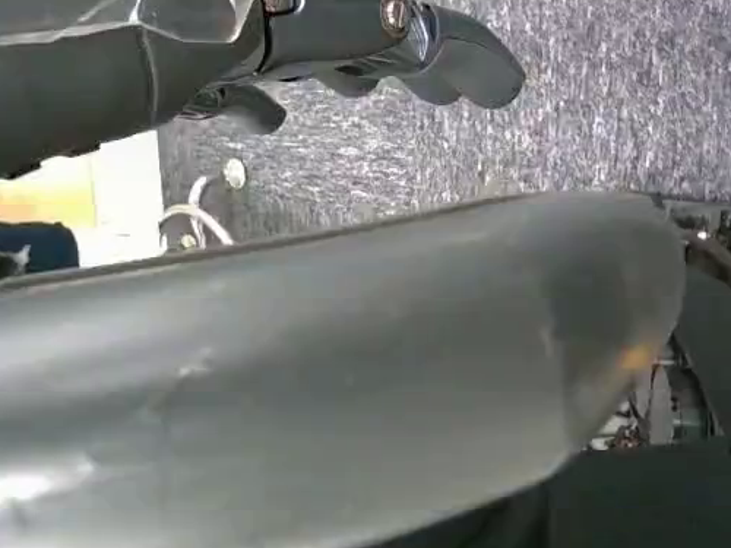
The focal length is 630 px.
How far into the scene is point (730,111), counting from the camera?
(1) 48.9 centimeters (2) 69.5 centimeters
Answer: (1)
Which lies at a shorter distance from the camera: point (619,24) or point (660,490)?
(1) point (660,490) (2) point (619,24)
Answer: (1)
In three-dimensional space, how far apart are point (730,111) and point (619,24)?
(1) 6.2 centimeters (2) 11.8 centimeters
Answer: (2)
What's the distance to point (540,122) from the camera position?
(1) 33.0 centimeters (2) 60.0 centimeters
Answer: (2)
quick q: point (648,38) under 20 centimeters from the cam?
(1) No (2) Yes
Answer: (1)
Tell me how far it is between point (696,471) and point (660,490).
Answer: 1.7 centimeters.
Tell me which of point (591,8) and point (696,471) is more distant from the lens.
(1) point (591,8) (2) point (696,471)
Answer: (1)
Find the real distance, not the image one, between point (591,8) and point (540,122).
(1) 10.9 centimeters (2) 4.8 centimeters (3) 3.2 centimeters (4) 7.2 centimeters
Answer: (1)
